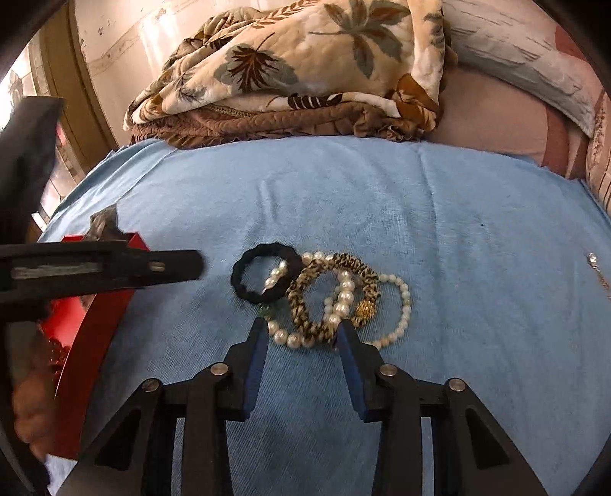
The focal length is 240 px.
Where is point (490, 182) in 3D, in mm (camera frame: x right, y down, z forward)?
(242, -104, 215)

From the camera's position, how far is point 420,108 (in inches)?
10.79

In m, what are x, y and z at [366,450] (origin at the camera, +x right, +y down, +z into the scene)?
(0.035, 0.099, 0.092)

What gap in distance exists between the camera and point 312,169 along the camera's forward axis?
0.880 feet

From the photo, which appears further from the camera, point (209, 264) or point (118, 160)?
point (118, 160)

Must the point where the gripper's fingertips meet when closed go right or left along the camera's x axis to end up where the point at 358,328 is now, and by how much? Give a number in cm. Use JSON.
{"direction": "right", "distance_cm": 3.4}

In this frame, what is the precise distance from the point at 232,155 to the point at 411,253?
0.314m

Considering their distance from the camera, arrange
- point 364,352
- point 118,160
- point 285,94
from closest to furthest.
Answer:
1. point 364,352
2. point 285,94
3. point 118,160

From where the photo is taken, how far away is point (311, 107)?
31.9 cm

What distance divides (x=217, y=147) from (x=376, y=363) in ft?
1.469

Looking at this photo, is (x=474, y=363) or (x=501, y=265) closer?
(x=474, y=363)

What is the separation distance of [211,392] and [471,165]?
14.61 inches

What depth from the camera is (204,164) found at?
0.341 metres

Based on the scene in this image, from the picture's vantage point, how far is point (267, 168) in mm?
289

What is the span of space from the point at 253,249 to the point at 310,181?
0.113 m

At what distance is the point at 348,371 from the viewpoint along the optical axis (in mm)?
89

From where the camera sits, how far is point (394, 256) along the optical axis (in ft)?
0.555

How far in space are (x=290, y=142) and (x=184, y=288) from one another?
283mm

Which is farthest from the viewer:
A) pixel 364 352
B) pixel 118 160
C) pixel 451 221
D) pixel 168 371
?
pixel 118 160

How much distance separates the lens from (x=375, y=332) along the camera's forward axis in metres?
0.136

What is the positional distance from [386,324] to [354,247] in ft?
0.219

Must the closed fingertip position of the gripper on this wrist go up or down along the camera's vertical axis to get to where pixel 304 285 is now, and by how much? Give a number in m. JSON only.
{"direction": "up", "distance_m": 0.024}

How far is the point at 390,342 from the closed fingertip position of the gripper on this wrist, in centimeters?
5.4

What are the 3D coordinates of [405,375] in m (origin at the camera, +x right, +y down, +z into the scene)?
(0.036, 0.039, 0.070)

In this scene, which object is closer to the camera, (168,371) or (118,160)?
(168,371)

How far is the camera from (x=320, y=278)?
168 millimetres

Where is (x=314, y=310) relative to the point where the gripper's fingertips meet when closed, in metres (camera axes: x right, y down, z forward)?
(0.007, -0.006, 0.024)
